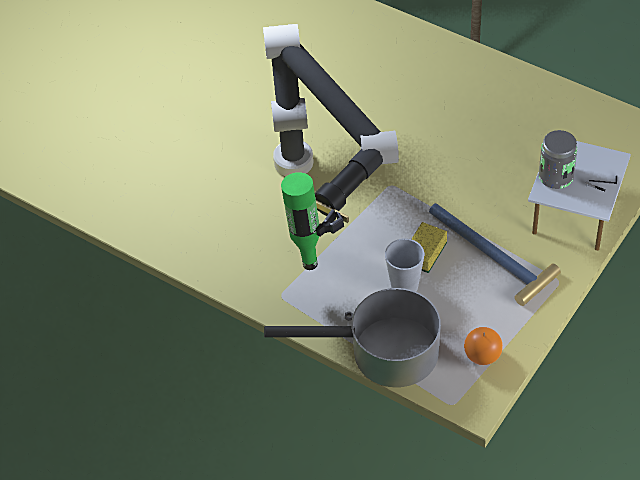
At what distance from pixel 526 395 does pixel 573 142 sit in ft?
3.363

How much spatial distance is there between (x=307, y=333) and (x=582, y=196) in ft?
2.058

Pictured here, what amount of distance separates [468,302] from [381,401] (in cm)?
85.7

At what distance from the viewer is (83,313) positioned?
13.230 ft

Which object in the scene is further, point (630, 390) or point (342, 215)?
point (630, 390)

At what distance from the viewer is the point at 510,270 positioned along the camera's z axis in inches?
120.01

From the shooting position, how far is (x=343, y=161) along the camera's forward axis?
327.0cm

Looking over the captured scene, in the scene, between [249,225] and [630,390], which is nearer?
[249,225]

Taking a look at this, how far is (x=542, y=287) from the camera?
3.017 meters

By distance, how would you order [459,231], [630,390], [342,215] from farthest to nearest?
[630,390] > [459,231] > [342,215]

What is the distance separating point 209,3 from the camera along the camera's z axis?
141.67 inches

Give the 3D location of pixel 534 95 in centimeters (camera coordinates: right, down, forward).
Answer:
(47.7, -32.1, 336.5)

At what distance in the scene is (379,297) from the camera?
2944mm

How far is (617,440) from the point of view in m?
3.718

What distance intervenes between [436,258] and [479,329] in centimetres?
23.8

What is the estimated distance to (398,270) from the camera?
9.695ft

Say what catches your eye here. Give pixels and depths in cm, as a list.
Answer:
- pot (385, 336): 297.6 cm
- cup (404, 263): 304.3 cm

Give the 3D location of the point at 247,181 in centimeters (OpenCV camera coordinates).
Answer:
(-15.6, -12.5, 324.7)
